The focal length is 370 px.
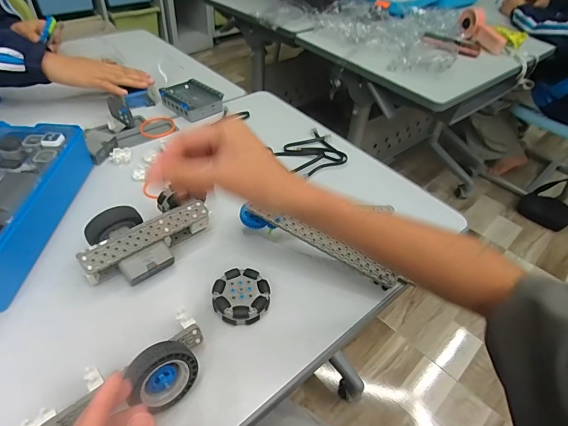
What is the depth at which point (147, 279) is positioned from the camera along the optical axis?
1.408 feet

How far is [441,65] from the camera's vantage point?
2.897 ft

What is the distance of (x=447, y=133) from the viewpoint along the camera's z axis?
1589 millimetres

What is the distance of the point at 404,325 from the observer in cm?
111.5

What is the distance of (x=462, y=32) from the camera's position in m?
1.088

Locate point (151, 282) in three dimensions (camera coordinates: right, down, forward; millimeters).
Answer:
(-155, 81, 429)

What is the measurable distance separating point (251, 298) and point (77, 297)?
0.637 ft

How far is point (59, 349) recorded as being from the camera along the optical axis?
36.1 centimetres

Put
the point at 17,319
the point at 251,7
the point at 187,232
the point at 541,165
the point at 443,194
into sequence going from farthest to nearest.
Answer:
1. the point at 541,165
2. the point at 443,194
3. the point at 251,7
4. the point at 187,232
5. the point at 17,319

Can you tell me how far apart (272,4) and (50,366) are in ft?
3.652

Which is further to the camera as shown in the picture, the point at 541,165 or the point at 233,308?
the point at 541,165

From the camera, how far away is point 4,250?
0.384 m

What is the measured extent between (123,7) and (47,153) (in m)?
1.924

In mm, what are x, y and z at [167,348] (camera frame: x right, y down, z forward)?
(-99, 116, 313)

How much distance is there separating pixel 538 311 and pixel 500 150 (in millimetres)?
1603

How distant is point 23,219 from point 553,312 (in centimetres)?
51.7

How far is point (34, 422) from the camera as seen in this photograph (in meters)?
0.284

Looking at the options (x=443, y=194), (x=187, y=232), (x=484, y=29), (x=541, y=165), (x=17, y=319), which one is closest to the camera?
(x=17, y=319)

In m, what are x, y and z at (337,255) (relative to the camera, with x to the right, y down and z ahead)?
(0.064, 0.051, 0.439)

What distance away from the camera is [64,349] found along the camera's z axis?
36.3cm

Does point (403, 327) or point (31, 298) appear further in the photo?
point (403, 327)

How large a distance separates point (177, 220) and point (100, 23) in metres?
1.031
